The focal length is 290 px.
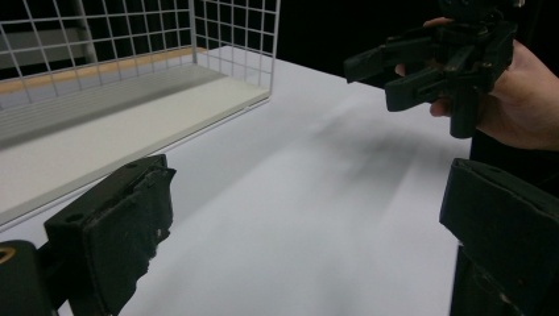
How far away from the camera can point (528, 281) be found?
64mm

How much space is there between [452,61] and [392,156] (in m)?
0.126

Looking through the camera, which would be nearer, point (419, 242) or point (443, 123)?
point (419, 242)

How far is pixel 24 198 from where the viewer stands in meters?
0.198

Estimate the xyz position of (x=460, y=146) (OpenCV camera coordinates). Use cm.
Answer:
(22.9, -1.5, 35.9)

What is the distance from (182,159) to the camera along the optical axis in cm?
27.7

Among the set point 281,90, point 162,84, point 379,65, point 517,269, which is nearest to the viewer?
point 517,269

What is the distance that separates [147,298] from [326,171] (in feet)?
0.611

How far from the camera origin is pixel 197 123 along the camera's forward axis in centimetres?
31.2

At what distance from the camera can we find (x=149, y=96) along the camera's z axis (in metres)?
0.349

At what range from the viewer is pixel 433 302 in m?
0.182

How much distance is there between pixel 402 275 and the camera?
195 mm

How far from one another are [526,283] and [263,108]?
1.149ft

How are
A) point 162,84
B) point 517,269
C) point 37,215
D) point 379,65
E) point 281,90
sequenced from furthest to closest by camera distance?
point 281,90
point 162,84
point 379,65
point 37,215
point 517,269

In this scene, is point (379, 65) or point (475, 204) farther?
point (379, 65)

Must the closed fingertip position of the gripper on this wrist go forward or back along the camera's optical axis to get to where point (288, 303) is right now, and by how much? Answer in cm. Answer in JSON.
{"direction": "forward", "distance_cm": 5.8}

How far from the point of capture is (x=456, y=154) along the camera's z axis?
0.342m

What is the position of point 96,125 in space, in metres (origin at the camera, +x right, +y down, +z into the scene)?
(-0.182, -0.032, 0.283)

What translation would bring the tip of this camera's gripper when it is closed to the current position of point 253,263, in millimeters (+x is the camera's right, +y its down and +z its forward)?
(-27, 63, 78)

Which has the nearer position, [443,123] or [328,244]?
[328,244]

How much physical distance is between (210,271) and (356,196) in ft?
0.468

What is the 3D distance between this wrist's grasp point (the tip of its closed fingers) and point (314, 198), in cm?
14.3

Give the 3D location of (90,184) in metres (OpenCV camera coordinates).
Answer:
(-0.153, 0.022, 0.229)

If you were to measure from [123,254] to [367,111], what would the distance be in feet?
1.325

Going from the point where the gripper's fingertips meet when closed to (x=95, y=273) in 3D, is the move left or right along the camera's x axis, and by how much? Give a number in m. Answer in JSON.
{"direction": "left", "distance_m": 0.047}

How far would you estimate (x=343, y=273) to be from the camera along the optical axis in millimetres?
192

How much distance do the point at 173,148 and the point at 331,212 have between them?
0.553ft
